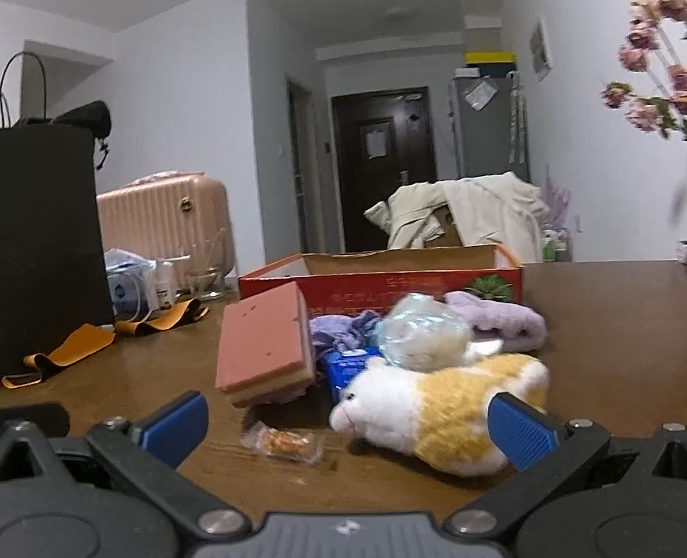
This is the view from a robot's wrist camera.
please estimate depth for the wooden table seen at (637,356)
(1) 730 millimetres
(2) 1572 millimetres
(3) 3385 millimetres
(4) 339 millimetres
4
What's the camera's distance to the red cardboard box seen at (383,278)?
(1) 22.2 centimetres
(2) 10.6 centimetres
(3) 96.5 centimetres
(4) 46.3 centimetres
4
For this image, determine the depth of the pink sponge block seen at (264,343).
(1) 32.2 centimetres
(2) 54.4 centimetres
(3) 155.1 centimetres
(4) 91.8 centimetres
1
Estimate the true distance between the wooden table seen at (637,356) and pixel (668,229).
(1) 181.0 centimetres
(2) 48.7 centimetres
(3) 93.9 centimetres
3
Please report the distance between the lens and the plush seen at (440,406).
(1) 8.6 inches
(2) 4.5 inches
1
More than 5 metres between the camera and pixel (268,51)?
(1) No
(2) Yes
1
